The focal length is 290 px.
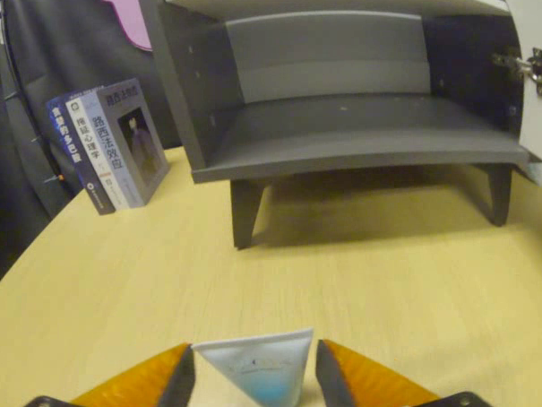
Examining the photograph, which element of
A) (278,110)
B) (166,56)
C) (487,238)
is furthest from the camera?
(278,110)

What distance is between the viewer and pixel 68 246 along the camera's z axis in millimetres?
463

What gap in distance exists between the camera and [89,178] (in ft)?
1.597

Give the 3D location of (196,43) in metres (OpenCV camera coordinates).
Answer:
(-0.088, -0.234, 0.309)

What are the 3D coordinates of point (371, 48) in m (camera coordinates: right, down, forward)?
(0.202, -0.360, 0.488)

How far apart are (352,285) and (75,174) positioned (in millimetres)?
830

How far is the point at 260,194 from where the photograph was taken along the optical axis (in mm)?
410

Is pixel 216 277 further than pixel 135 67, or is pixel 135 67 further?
pixel 135 67

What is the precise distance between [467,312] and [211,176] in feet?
1.038

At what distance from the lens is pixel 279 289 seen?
0.304m

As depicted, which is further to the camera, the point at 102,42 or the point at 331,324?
the point at 102,42

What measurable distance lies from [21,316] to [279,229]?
0.440m

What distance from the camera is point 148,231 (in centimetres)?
45.1

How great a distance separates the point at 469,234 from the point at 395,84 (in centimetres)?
38.6

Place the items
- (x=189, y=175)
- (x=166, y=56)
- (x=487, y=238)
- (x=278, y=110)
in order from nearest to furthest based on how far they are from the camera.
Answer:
(x=166, y=56) → (x=487, y=238) → (x=278, y=110) → (x=189, y=175)

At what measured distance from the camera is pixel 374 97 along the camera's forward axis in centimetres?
50.3

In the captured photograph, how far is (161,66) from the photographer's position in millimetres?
249

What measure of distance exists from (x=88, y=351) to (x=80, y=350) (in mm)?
15

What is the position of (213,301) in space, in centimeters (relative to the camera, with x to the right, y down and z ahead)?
(-6.2, 12.2, 30.0)

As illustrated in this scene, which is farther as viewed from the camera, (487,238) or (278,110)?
(278,110)

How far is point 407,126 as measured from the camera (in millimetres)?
342

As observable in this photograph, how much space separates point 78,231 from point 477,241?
688 millimetres

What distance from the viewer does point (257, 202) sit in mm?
399
